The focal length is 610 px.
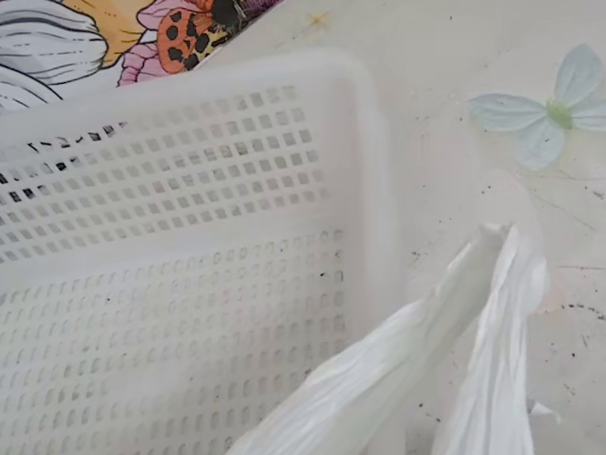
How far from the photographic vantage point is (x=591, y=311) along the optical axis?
1.092 feet

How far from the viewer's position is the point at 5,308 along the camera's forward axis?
1.571ft

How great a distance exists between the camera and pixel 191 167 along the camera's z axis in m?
0.423

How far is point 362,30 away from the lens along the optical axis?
541mm

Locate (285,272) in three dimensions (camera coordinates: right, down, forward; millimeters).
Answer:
(-8, 29, 417)

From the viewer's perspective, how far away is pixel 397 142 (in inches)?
17.99

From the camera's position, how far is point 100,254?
0.470m

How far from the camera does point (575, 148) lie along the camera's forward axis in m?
0.401

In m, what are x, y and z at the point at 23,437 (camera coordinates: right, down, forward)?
(-0.168, 0.124, 0.411)

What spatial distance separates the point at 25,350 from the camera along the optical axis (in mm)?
452

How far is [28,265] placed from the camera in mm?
483

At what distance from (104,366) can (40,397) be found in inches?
1.71

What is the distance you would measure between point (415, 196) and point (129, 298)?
207mm

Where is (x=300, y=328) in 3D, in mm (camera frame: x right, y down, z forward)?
(1, 60, 389)
